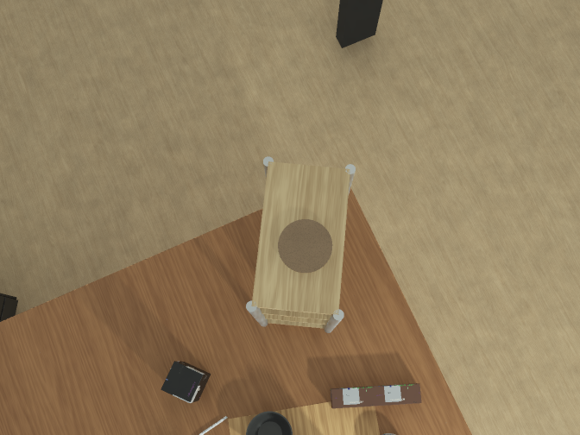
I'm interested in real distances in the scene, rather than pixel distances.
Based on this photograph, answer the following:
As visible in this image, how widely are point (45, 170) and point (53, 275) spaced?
0.420 meters

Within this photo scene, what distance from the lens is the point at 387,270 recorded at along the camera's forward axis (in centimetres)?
154.4

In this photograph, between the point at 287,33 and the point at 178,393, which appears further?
the point at 287,33

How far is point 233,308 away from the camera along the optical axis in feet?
5.009

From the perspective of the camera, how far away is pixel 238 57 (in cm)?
251.9

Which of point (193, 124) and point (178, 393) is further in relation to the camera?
point (193, 124)

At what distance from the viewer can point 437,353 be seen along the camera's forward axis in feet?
7.289

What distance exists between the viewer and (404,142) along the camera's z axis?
2.419m

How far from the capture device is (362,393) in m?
1.434

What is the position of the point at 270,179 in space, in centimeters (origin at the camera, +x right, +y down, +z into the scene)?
(-3.7, -7.2, 118.0)

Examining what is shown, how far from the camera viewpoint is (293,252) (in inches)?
44.94

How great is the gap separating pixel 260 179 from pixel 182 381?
115.2cm

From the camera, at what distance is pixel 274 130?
2439mm

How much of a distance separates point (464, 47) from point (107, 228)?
5.282 feet

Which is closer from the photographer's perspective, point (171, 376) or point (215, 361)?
point (171, 376)

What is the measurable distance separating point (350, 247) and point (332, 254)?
0.423m

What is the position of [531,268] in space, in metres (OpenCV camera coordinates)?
(0.910, 0.194, 2.291)
